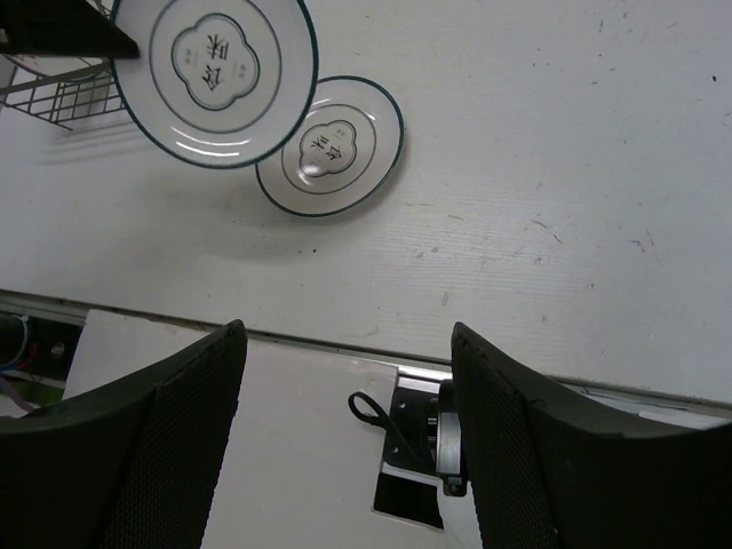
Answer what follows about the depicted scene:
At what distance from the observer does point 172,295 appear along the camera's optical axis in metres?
0.54

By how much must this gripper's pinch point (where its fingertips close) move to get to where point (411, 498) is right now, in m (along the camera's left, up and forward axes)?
(-0.046, -0.176, 0.247)

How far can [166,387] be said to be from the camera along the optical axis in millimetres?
89

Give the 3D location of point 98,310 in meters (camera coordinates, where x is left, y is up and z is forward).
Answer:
(0.338, -0.037, 0.561)

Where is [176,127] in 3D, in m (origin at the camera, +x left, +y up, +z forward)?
(0.172, 0.140, 0.404)

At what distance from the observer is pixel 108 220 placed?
606 millimetres

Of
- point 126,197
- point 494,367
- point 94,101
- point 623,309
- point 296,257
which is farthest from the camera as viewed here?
point 94,101

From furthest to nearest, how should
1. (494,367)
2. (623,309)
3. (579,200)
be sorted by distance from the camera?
1. (579,200)
2. (623,309)
3. (494,367)

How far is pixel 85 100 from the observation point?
27.11 inches

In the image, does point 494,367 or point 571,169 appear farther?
point 571,169

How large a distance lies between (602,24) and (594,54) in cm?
3.6

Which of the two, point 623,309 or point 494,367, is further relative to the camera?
point 623,309

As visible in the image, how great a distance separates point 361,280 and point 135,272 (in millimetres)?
305

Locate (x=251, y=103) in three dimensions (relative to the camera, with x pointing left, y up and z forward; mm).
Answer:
(102, 157, 393)

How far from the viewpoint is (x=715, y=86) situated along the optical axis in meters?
0.41

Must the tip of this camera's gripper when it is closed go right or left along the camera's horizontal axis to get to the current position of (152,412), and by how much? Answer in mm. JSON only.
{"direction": "left", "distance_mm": 33}

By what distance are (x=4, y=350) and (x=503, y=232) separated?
23.64 inches

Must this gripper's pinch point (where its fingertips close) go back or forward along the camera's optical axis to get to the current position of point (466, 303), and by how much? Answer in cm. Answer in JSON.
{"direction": "forward", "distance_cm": 28.1}

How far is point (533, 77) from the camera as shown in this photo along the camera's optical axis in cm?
46.9

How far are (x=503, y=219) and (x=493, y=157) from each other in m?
0.07

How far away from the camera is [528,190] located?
1.442 feet

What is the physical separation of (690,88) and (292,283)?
0.43 metres

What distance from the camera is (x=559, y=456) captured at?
67 mm

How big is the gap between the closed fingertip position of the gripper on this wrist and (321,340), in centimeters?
32.2

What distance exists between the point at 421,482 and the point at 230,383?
1.043 feet

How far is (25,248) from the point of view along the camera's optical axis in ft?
2.11

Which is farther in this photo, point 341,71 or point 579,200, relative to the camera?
point 341,71
